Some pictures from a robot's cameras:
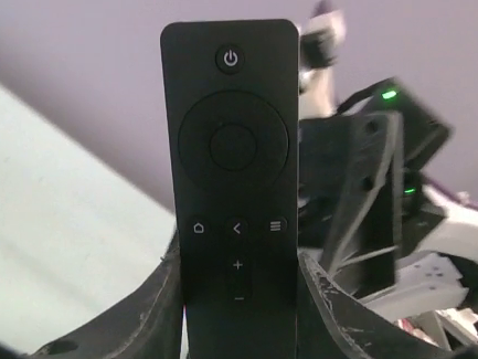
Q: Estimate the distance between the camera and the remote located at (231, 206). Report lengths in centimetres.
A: 13.3
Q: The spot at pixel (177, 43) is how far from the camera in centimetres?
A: 12.1
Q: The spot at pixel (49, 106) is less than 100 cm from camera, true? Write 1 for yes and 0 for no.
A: 1
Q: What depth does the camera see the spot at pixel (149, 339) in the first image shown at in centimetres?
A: 8.4
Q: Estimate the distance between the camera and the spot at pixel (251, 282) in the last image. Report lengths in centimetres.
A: 14.0
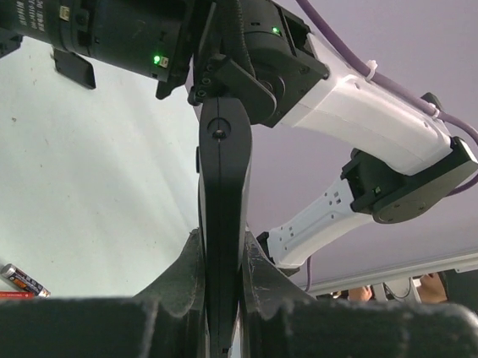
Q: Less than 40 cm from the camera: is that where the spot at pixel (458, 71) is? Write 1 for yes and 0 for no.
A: 0
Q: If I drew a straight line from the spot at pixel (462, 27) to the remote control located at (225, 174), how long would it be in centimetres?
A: 85.5
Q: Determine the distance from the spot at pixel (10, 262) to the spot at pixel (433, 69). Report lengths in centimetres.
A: 84.4
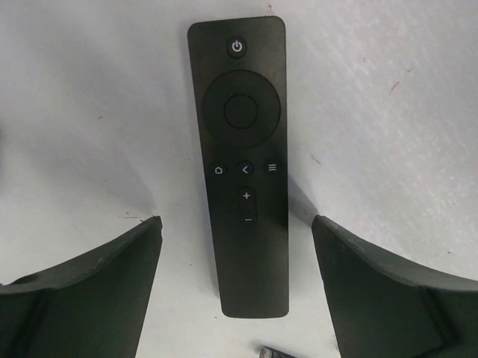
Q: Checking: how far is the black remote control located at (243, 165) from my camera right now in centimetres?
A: 12.9
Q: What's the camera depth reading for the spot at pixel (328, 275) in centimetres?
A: 12.4
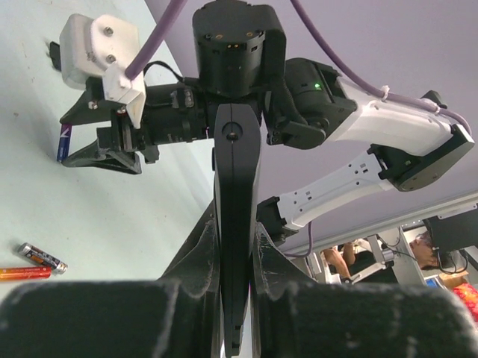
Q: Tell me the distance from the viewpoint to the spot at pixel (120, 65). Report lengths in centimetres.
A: 18.5
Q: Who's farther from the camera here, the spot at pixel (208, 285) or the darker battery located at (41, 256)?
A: darker battery located at (41, 256)
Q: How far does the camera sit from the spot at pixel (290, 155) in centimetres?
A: 86.6
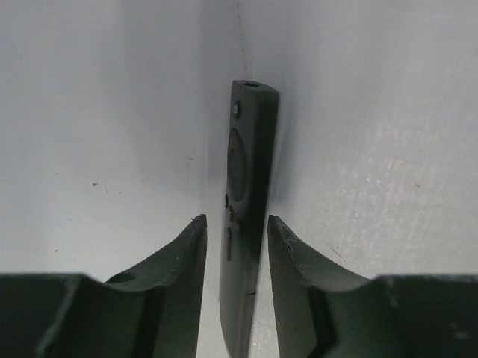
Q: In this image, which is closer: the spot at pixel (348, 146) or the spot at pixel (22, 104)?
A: spot at pixel (348, 146)
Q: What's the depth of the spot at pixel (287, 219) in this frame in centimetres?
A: 16.3
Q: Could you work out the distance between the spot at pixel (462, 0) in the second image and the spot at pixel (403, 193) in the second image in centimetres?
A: 59.9
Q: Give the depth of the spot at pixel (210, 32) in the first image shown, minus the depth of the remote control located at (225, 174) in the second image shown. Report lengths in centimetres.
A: 4.1
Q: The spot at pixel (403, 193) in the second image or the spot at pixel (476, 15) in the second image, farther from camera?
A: spot at pixel (476, 15) in the second image
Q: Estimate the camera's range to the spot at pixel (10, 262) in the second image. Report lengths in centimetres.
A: 24.5
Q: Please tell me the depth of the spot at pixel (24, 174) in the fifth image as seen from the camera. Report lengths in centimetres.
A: 18.5
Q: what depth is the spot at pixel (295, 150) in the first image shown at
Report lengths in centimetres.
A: 12.8
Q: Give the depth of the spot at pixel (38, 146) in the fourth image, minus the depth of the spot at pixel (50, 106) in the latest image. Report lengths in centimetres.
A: 13.6
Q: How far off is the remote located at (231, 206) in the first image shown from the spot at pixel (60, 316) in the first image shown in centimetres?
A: 41.1
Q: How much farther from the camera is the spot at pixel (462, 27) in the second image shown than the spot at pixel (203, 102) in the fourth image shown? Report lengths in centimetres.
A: 44.4
